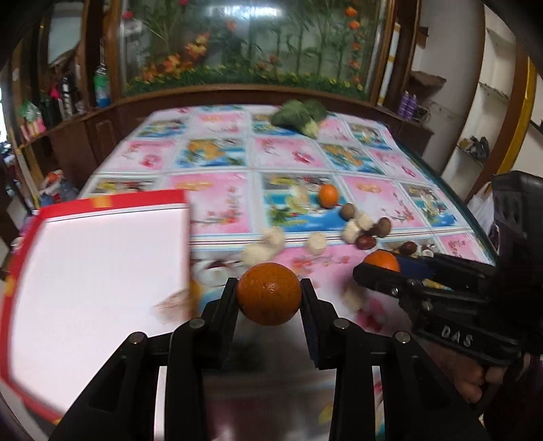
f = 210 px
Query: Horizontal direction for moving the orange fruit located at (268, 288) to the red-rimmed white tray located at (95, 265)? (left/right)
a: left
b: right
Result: a
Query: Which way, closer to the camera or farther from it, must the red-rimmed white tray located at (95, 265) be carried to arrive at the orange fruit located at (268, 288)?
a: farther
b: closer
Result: b
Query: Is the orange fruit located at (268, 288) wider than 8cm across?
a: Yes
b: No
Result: b
